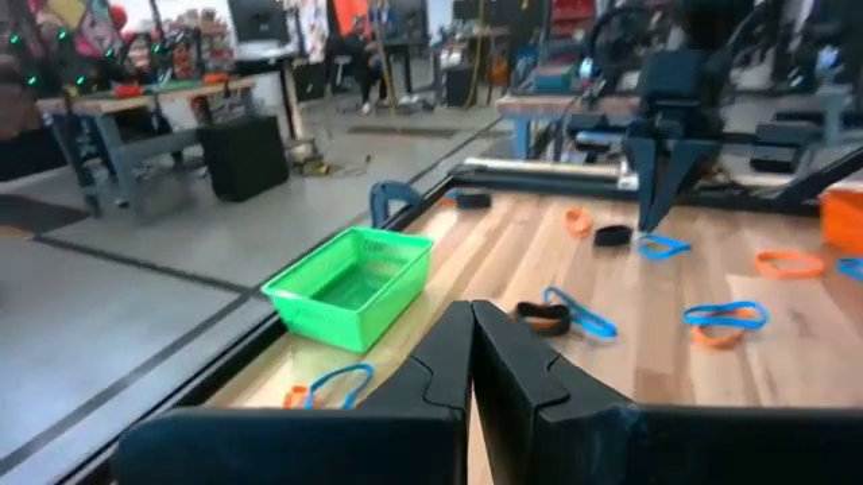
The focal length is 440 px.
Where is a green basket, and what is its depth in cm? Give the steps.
Pixel: (340, 295)
Edges: (293, 332), (429, 238)
Apparent size = sqrt((429 - 293)^2 + (332 - 238)^2) = 165 px
Real size: about 16.9 cm
Depth = focal length * real size / apparent size = 440 * 16.9 / 165 = 45.1 cm
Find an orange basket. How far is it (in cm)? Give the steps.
Pixel: (840, 201)
Edges: (842, 190), (842, 249)
Apparent size = 249 - 190 = 59 px
Real size: about 7.2 cm
Depth = focal length * real size / apparent size = 440 * 7.2 / 59 = 53.7 cm
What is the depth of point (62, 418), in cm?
147.4
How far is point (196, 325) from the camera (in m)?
1.941
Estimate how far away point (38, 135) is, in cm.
387.8
